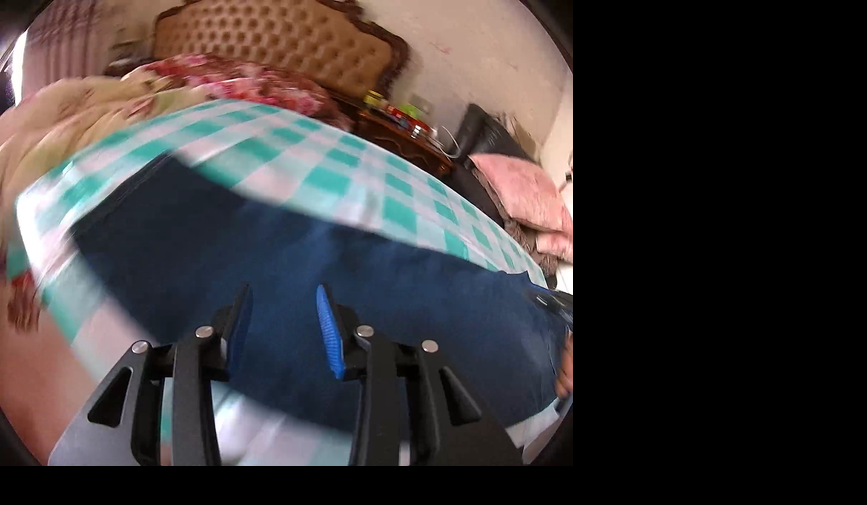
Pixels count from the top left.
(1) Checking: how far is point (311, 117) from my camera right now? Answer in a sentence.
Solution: From the lens, point (311, 117) is about 0.884 m away.
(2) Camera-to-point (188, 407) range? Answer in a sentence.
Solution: Point (188, 407) is at a depth of 0.036 m.
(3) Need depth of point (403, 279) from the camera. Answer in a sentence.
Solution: The depth at point (403, 279) is 0.185 m.
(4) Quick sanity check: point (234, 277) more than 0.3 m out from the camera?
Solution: no
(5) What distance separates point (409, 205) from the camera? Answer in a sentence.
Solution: The distance from the camera to point (409, 205) is 0.313 m.
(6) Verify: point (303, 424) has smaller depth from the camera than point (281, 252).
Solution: yes
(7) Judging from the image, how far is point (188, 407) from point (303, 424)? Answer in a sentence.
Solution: A straight line from point (188, 407) to point (303, 424) would be 0.101 m long.
